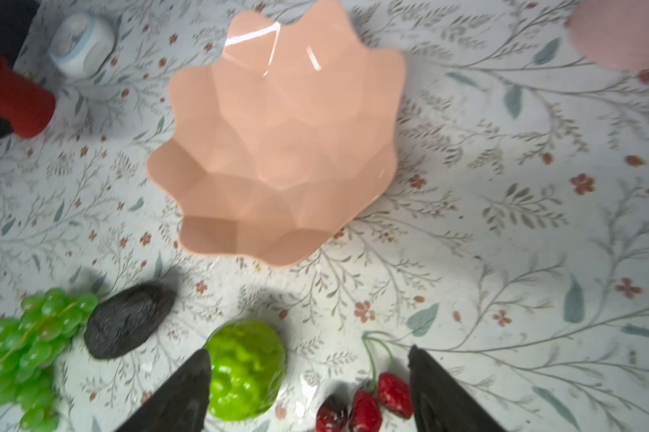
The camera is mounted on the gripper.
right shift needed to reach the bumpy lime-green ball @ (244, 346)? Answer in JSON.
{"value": false}
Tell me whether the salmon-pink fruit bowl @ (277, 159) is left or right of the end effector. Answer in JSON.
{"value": "left"}
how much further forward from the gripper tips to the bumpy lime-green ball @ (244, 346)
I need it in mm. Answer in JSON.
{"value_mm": 74}
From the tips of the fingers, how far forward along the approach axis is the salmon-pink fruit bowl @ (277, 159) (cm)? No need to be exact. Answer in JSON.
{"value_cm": 23}
